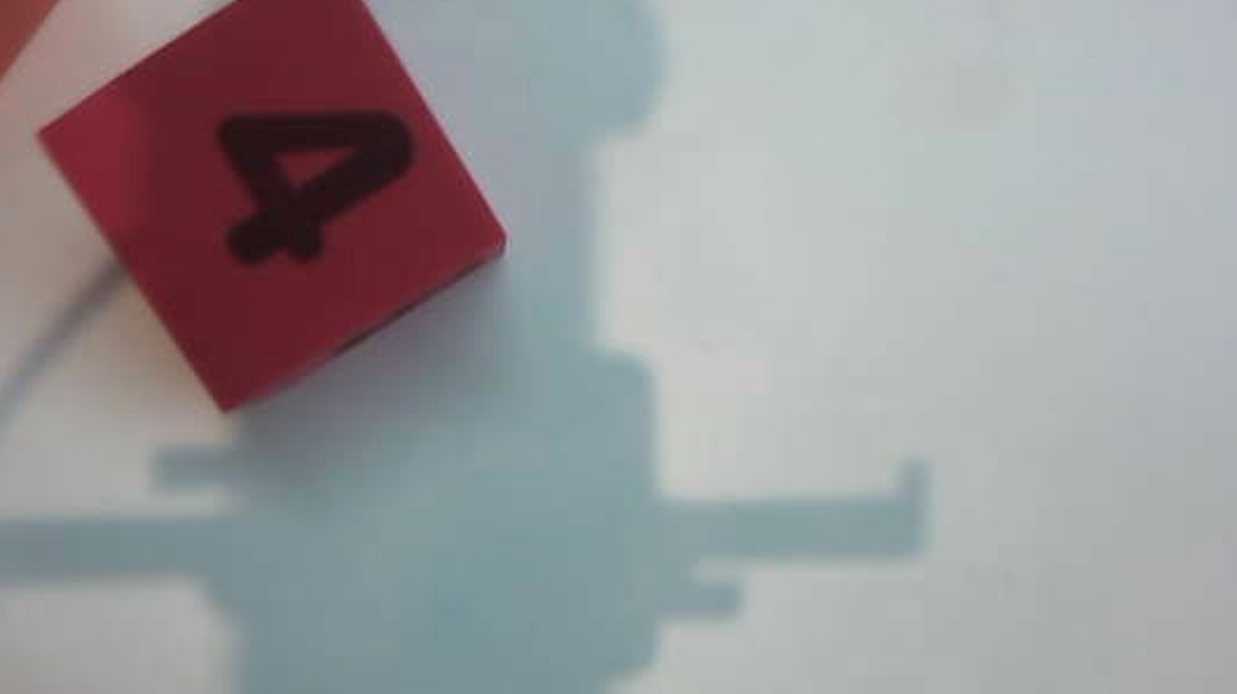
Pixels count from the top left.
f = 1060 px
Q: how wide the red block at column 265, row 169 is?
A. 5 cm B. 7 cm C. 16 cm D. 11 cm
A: A.
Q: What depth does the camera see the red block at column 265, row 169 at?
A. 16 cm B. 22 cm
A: A.
